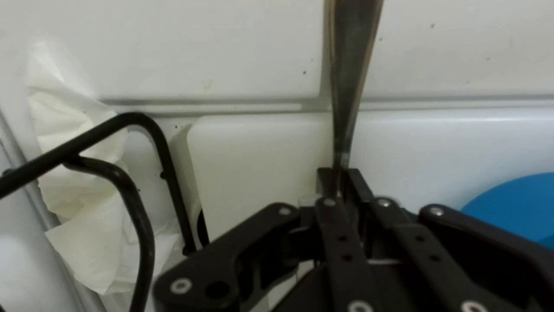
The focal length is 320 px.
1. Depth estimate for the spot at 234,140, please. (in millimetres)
165 millimetres
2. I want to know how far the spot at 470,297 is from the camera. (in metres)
0.072 metres
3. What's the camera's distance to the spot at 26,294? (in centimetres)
19.8 centimetres
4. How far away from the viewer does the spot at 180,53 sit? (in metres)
0.148 metres
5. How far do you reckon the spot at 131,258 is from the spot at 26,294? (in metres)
0.067 metres
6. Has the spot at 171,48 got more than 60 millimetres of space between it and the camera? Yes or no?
yes
